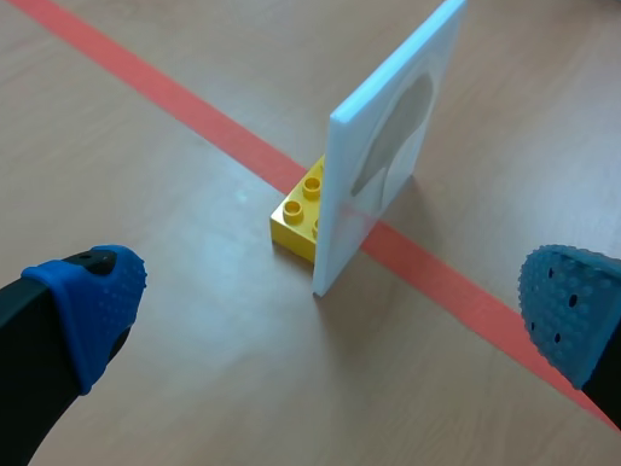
Question: depth of the yellow brick @ (300, 214)
Reply in plain English.
Answer: Its depth is about 20.4 cm.

Question: depth of pixel (508, 234)
Reply in plain English.
Answer: Its depth is about 22.8 cm.

Question: depth of pixel (266, 291)
Reply in plain English.
Answer: Its depth is about 20.9 cm.

Question: depth of pixel (105, 54)
Reply in plain English.
Answer: Its depth is about 27.9 cm.

Question: depth of pixel (396, 244)
Reply in plain English.
Answer: Its depth is about 22.3 cm.

